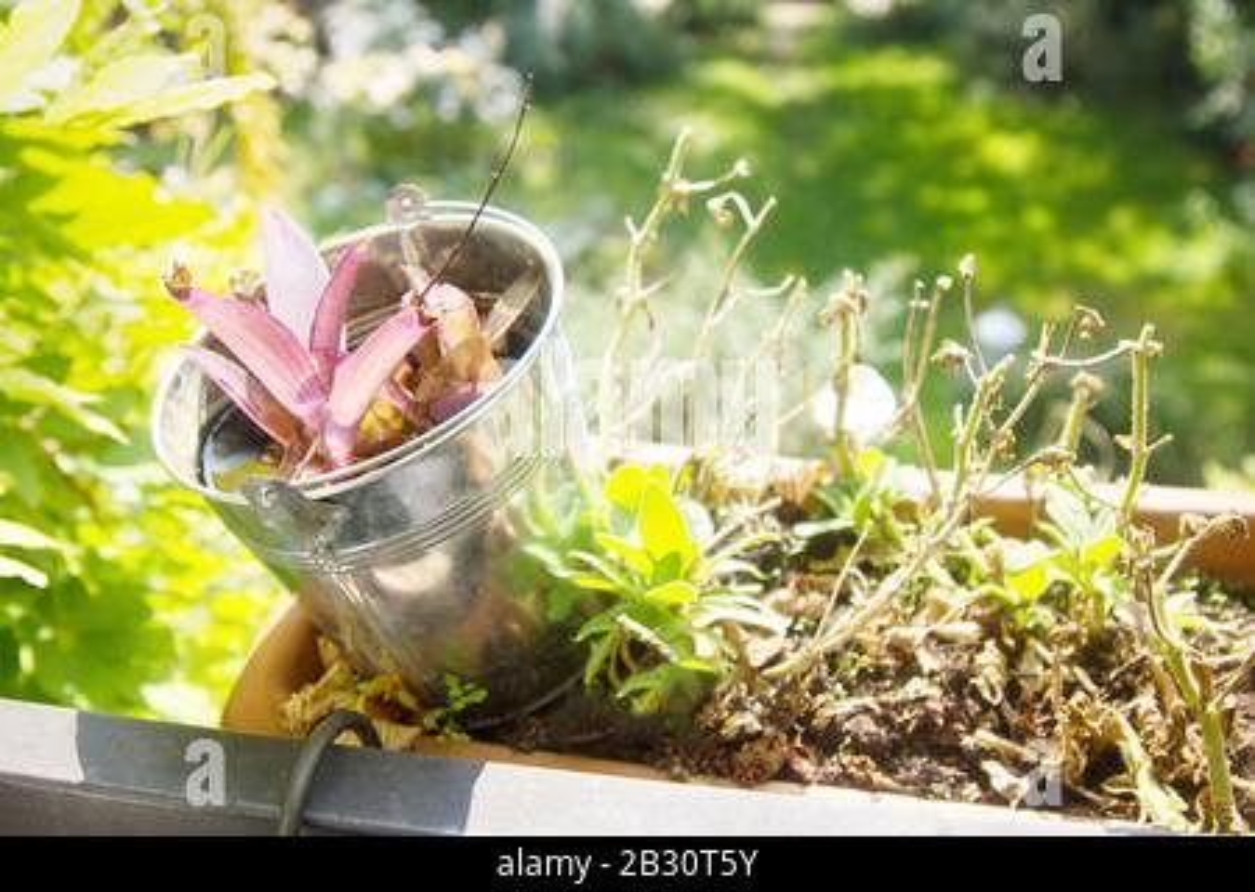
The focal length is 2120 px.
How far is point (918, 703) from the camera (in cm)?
62.5
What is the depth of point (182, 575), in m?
0.759
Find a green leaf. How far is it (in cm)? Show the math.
Location: (149, 90)
Opposite edges: (46, 112), (271, 79)
Apparent size = sqrt((271 - 46)^2 + (112 - 79)^2) = 227 px
Actual size: about 6.7 cm
Depth = focal length * actual size / apparent size = 2120 * 6.7 / 227 = 62.6 cm
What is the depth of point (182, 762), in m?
0.560
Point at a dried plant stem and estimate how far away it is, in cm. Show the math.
Location: (924, 542)
Opposite edges: (782, 675), (1010, 358)
Apparent size = sqrt((1010 - 782)^2 + (675 - 358)^2) = 390 px
Actual size: about 11.0 cm
Depth = focal length * actual size / apparent size = 2120 * 11.0 / 390 = 59.8 cm
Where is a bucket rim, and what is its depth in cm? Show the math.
Location: (436, 433)
Opposite edges: (196, 491), (559, 257)
Apparent size = sqrt((559 - 196)^2 + (491 - 257)^2) = 432 px
Actual size: about 11.4 cm
Depth = focal length * actual size / apparent size = 2120 * 11.4 / 432 = 55.9 cm
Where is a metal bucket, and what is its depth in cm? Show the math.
Location: (422, 491)
Opposite edges: (411, 681), (439, 202)
Apparent size = sqrt((439 - 411)^2 + (681 - 202)^2) = 480 px
Actual size: about 13.3 cm
Depth = focal length * actual size / apparent size = 2120 * 13.3 / 480 = 58.7 cm
